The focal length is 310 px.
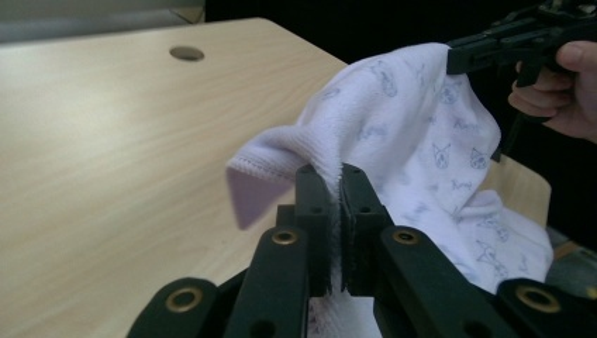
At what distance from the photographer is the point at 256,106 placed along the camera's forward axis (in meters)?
0.385

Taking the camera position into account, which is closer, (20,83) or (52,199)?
(52,199)

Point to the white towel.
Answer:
(423, 141)

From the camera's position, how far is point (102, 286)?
0.196 m

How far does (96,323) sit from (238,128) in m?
0.219

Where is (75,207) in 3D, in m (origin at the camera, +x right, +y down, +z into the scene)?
(-0.169, 0.029, 0.229)

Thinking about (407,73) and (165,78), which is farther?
(165,78)

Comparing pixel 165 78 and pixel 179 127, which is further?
pixel 165 78

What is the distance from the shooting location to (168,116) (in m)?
0.328

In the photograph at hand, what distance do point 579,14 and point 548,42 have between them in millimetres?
34

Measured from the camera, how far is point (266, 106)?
1.281 ft

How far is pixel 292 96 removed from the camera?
42.3 centimetres

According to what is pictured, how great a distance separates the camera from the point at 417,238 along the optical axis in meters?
0.072

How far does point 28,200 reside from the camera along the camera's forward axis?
0.224 meters

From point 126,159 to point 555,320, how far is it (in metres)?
0.299

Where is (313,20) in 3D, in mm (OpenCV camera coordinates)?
(55, -561, 1148)

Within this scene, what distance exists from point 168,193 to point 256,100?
0.602ft

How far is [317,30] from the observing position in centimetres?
115.6
